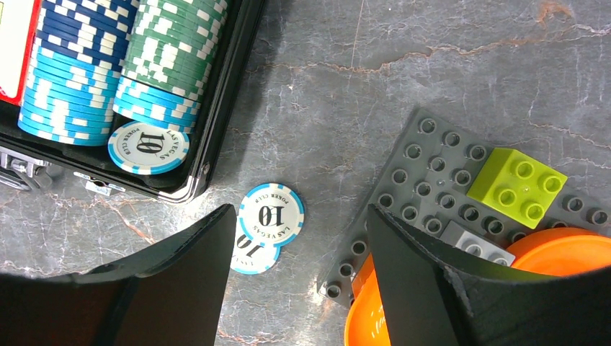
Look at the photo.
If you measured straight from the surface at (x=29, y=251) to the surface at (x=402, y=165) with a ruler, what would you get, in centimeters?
25 cm
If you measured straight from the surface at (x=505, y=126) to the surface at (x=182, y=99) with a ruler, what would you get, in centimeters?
18 cm
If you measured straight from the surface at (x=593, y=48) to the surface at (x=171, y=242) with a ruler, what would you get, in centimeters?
24 cm
